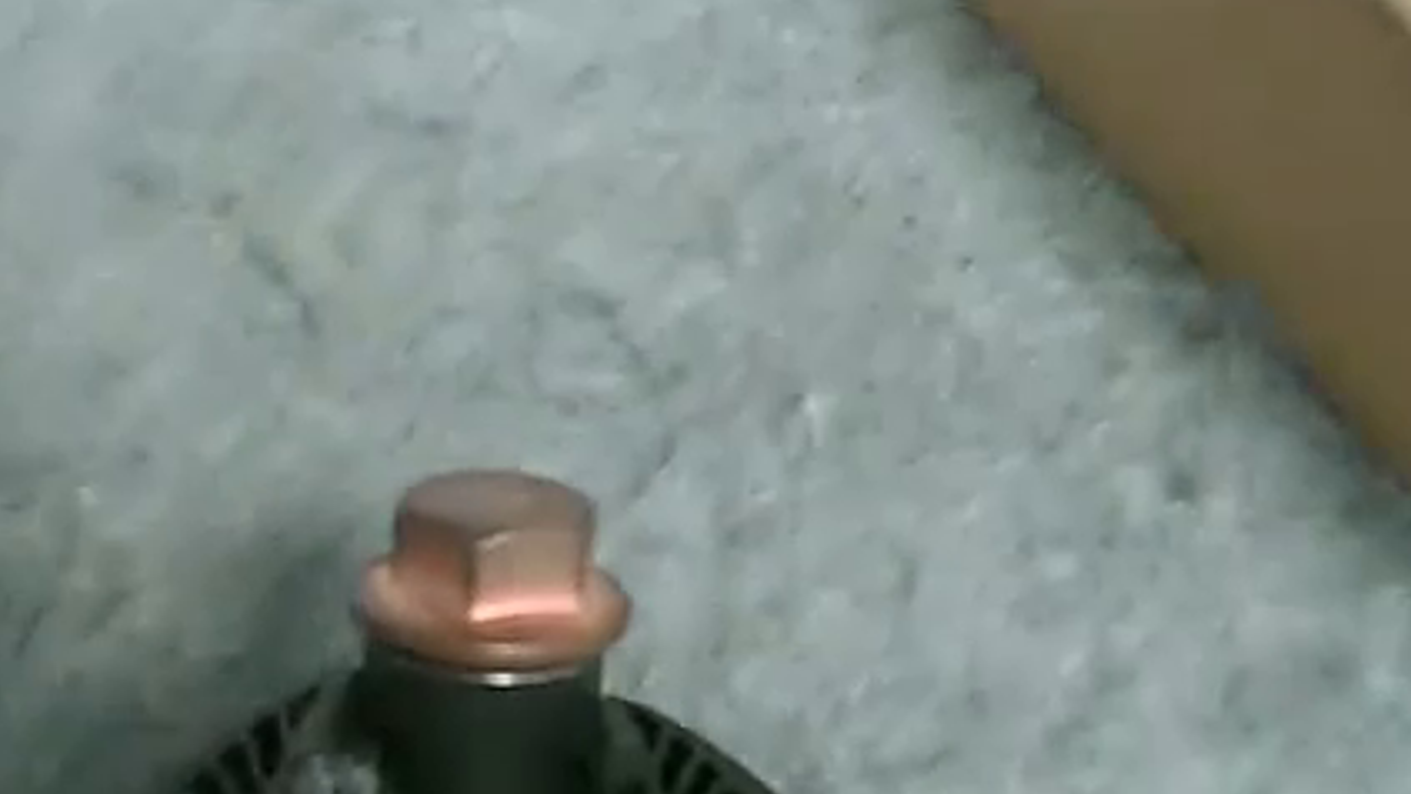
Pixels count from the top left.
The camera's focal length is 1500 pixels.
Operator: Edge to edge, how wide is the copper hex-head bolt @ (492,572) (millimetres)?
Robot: 17 millimeters.
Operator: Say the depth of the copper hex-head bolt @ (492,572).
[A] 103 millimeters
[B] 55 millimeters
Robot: [A]
